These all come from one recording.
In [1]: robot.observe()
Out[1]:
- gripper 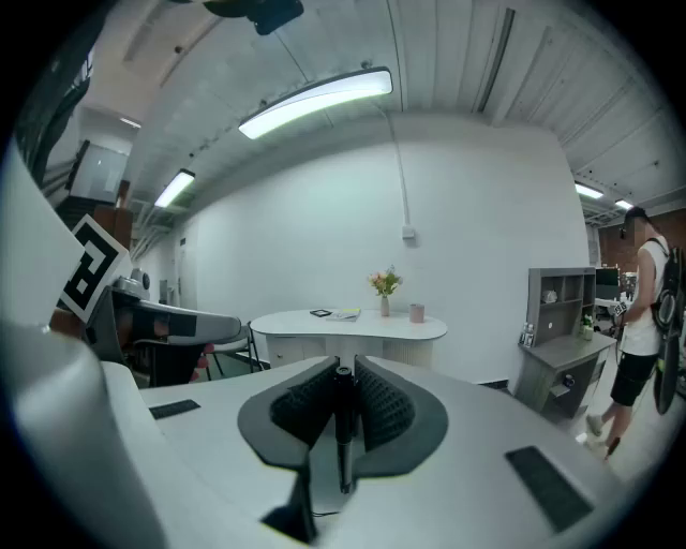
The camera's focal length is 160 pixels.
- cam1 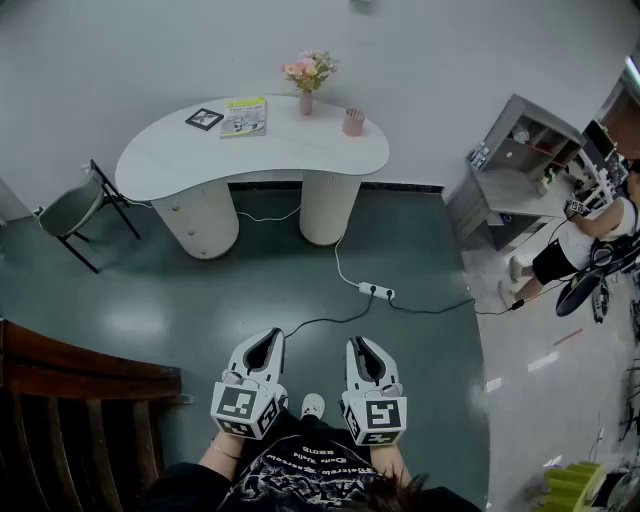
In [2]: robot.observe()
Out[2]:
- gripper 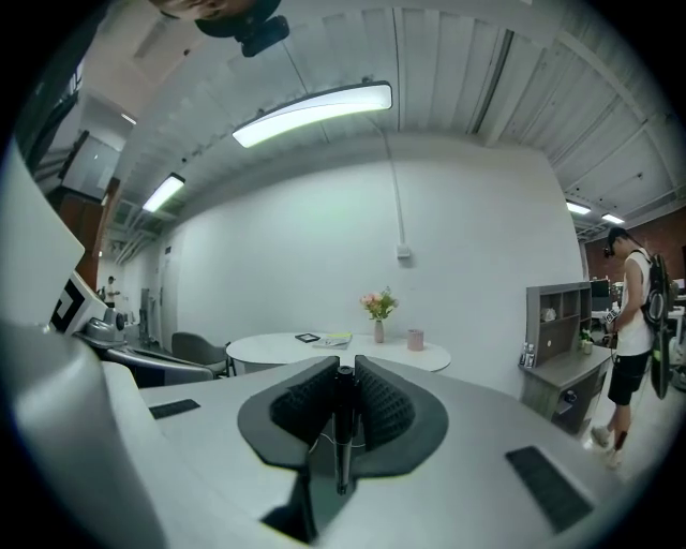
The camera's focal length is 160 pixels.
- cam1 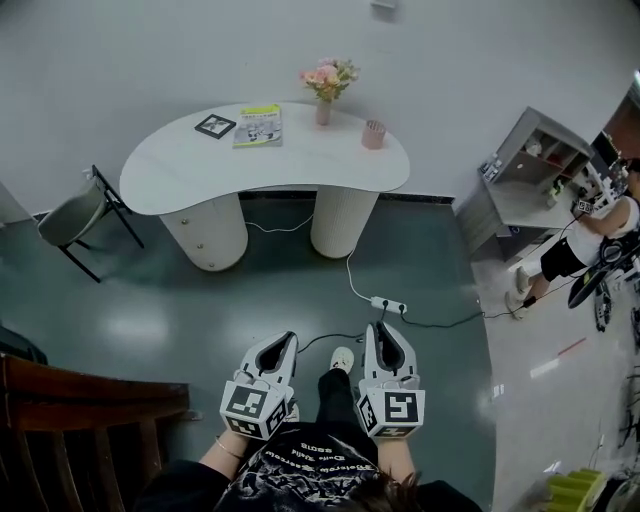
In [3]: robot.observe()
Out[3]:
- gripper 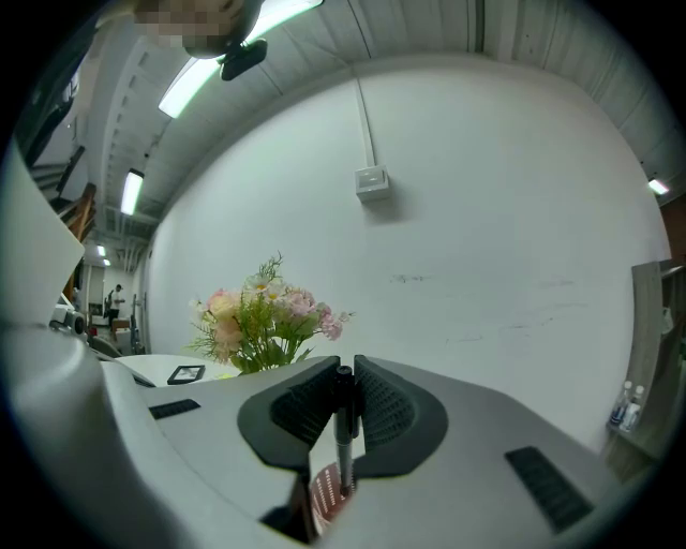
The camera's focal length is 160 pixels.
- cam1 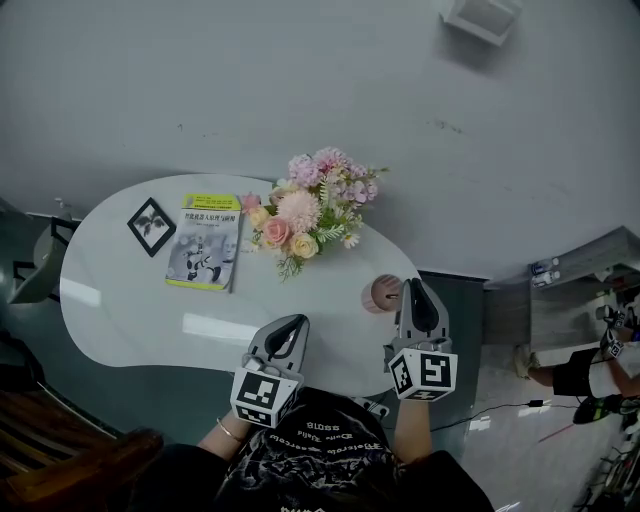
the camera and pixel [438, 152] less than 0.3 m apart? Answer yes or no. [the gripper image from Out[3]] No.
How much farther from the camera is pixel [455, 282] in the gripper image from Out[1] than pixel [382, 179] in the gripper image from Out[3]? 0.71 m.
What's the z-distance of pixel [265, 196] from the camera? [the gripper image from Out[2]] 1.58 m.
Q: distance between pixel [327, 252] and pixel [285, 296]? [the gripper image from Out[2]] 0.53 m.
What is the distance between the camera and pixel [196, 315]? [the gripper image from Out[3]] 0.19 m.
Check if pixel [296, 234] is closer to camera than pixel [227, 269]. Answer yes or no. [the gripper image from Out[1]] Yes.
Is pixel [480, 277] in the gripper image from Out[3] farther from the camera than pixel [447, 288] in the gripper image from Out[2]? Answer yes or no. No.
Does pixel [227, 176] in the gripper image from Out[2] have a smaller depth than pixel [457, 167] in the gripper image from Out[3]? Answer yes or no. No.
